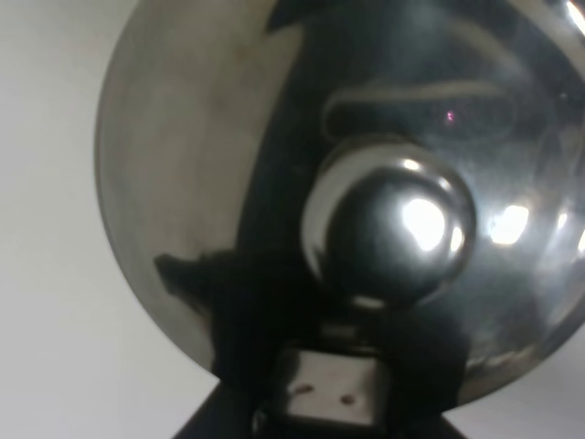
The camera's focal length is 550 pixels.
<question>Would the point at <30, 203> be more than 46 centimeters from the camera in this shot?</question>
<answer>No.</answer>
<question>Tell me the distance from the viewpoint to the point at <73, 302>.</question>
<answer>Estimated at 36.6 centimeters.</answer>
<question>What's the camera's distance to the point at <80, 412>?</question>
<answer>It's roughly 38.7 centimeters from the lens.</answer>
